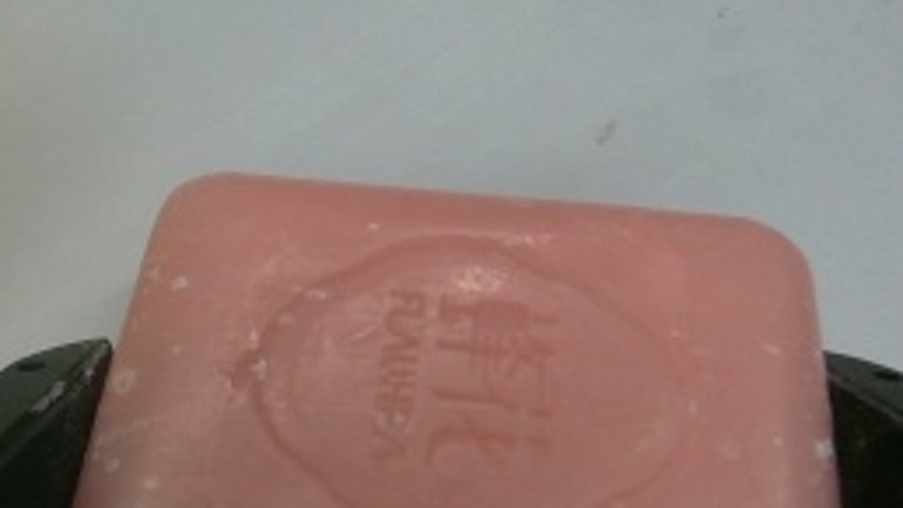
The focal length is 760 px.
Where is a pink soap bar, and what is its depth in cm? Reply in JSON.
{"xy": [463, 446], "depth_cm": 6.7}
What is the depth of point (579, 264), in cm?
8.2
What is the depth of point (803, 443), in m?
0.067
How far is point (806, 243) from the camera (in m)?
0.116
